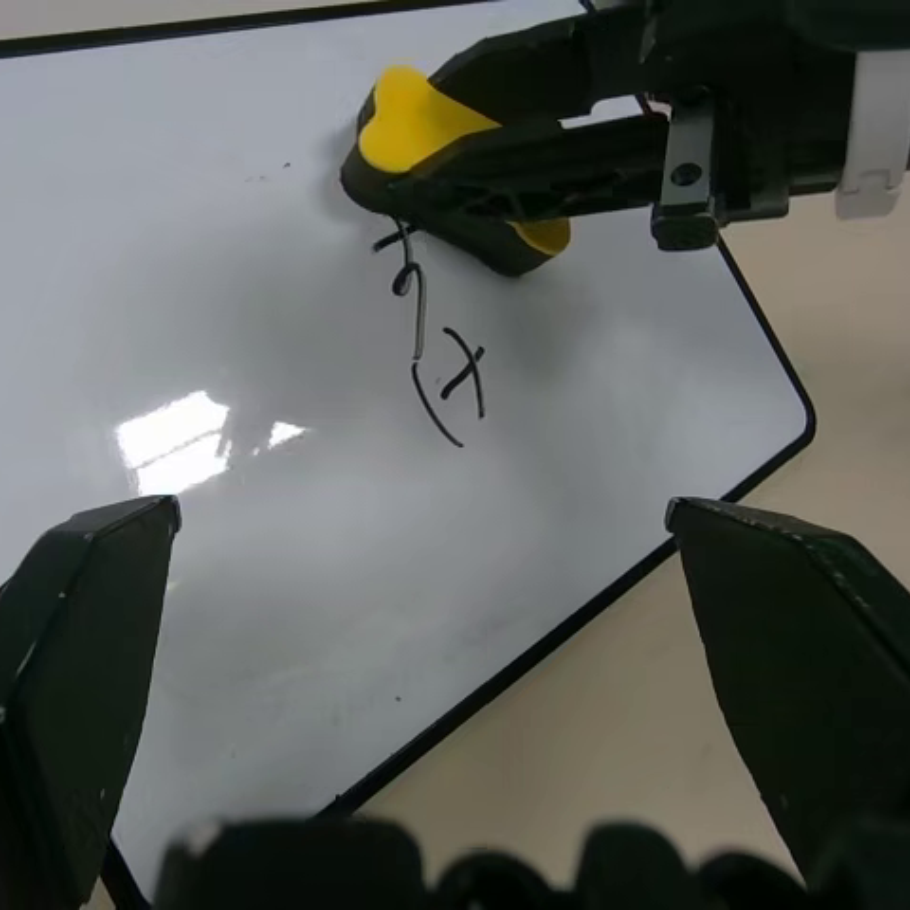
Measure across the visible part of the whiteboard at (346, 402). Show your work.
Physical size ≈ 17.9 cm
Edge pixels: (162, 42), (489, 681)
Apparent size = sqrt((489 - 162)^2 + (681 - 42)^2) = 718 px
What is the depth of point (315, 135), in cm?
20.0
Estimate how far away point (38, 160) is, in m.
0.165
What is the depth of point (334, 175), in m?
0.199
